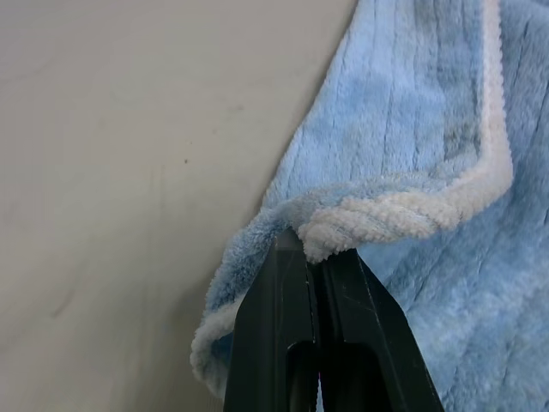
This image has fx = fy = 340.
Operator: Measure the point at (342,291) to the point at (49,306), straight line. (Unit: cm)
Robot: around 13.9 cm
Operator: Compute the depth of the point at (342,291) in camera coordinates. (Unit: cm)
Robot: around 6.6 cm
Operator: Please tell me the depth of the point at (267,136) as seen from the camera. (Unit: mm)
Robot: around 166 mm
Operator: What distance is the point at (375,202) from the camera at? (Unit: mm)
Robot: around 76 mm
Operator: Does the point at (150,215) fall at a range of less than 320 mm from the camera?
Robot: yes
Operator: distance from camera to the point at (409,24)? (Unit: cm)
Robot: around 16.5 cm
